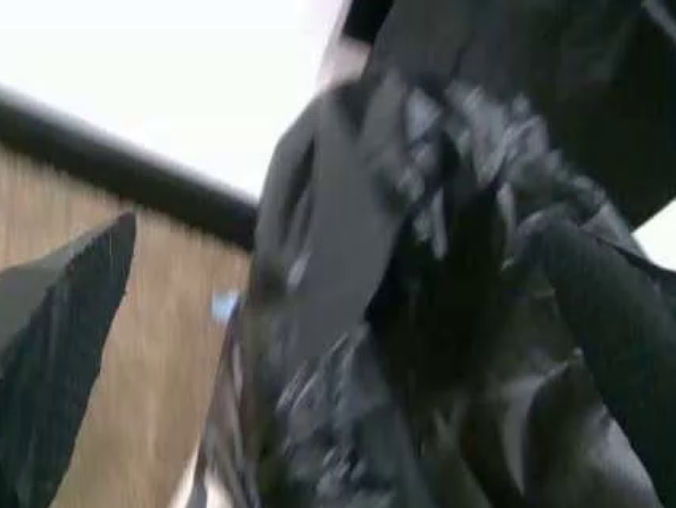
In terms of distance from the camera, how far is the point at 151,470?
1.249ft

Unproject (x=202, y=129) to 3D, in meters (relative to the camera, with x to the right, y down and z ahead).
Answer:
(-0.117, -0.081, 0.440)

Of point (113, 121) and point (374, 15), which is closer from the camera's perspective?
point (374, 15)

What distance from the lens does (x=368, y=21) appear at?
351 millimetres

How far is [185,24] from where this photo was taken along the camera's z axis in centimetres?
38.2

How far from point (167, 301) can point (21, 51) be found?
0.619ft

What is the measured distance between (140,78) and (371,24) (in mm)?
191

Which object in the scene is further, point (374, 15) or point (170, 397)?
point (170, 397)

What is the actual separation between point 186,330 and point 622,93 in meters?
0.387

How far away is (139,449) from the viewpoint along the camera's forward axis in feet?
1.236

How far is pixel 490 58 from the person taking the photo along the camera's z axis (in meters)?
0.404

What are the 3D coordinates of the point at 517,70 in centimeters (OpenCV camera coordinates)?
(14.3, -10.9, 42.1)

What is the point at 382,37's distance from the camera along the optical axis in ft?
1.139

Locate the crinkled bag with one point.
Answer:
[425,373]

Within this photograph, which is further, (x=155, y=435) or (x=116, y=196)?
(x=116, y=196)

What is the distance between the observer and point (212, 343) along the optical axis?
448 millimetres

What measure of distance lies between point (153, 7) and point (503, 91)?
27.7cm

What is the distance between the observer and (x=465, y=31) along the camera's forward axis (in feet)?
1.236
